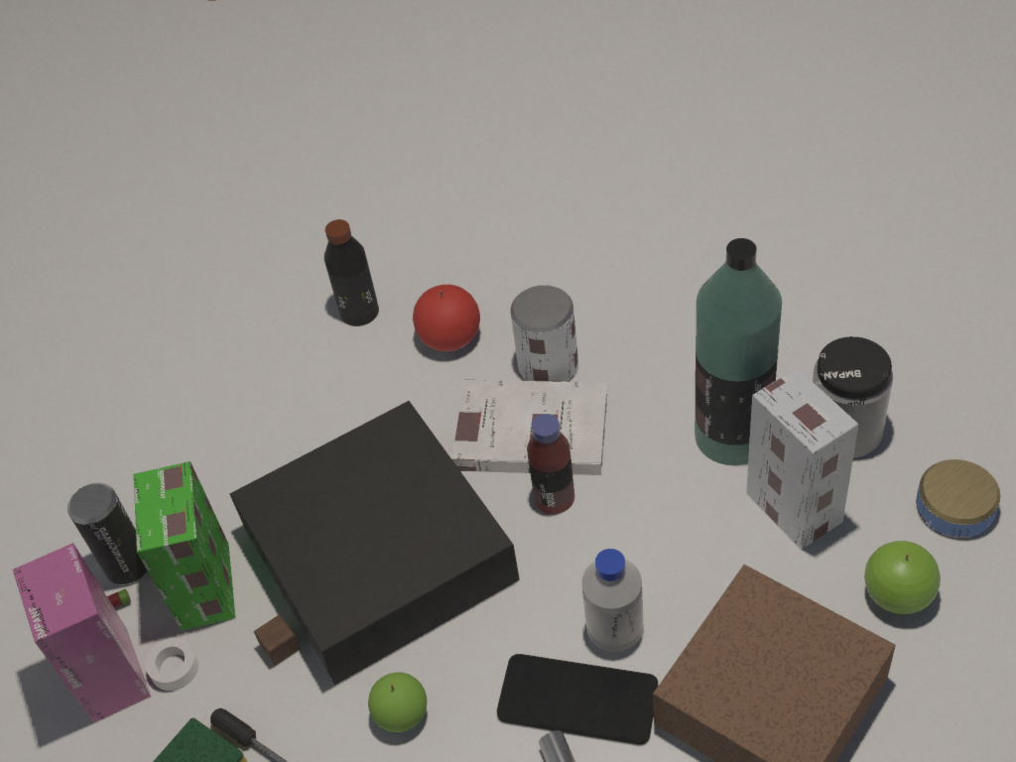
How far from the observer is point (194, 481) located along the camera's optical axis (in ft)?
4.90

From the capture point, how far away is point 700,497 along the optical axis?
1.60 metres

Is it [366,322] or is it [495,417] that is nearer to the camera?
[495,417]

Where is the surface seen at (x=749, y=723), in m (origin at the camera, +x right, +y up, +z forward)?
(0.230, -0.327, 1.352)

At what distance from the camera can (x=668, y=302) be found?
1.79 meters

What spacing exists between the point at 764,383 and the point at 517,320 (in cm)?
30.2

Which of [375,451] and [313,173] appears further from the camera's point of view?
[313,173]

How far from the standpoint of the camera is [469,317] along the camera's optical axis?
1.73 m

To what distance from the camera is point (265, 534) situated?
5.037ft

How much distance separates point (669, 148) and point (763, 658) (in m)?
0.82

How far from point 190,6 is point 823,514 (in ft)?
4.46

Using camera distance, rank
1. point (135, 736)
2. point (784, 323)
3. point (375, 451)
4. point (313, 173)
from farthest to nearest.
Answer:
point (313, 173), point (784, 323), point (375, 451), point (135, 736)

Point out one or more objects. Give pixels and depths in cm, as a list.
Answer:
- bottle [550, 465]: 153.0 cm

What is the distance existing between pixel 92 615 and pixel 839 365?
0.82 m

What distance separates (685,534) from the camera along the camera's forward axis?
157.1 centimetres

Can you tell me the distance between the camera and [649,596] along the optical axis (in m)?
1.53

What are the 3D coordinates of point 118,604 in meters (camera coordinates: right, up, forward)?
(-0.432, -0.248, 1.572)

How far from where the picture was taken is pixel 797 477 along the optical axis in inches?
57.60
